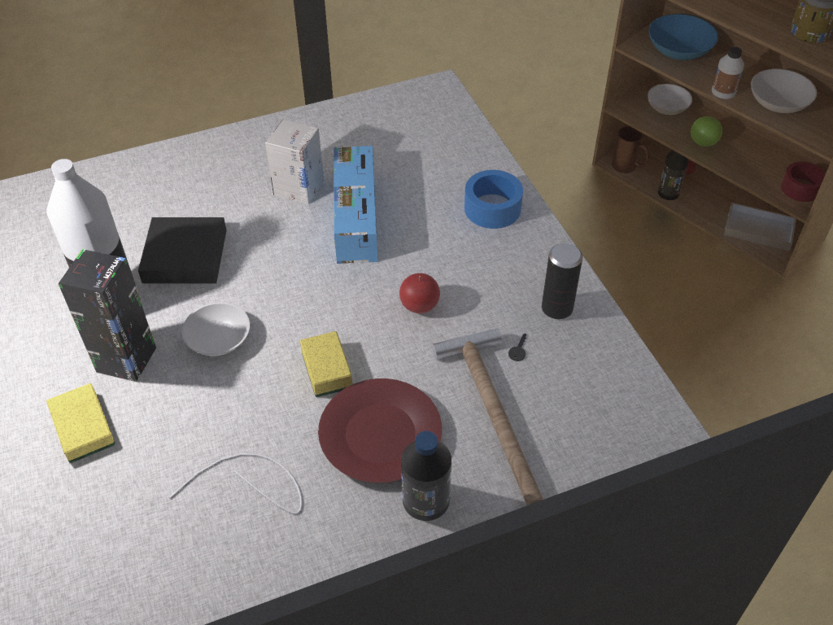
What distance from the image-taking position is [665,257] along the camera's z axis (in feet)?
8.476

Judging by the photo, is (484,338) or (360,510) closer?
(360,510)

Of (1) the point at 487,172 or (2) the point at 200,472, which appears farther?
(1) the point at 487,172

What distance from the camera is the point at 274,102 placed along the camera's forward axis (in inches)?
118.87

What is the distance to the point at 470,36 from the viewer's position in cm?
324.2

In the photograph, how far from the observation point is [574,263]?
1507 millimetres

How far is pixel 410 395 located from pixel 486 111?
5.528ft

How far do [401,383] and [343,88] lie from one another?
1773 mm

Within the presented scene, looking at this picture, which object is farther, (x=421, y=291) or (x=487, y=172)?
(x=487, y=172)

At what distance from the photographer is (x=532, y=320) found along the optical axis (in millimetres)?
1606

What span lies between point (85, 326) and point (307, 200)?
499 mm

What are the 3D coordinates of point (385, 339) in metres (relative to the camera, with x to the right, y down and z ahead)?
(-0.050, 0.045, 1.581)

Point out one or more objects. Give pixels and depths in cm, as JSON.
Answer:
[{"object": "sponge", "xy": [80, 422], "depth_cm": 144.4}, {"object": "hammer", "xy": [492, 403], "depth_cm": 146.9}]

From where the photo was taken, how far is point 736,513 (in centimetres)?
119.3

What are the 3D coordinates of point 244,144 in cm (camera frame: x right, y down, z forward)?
(-33.7, -32.9, 189.8)

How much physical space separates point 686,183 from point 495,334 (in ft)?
4.670

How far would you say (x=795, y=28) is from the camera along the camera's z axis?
2.180 metres

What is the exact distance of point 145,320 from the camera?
4.961ft
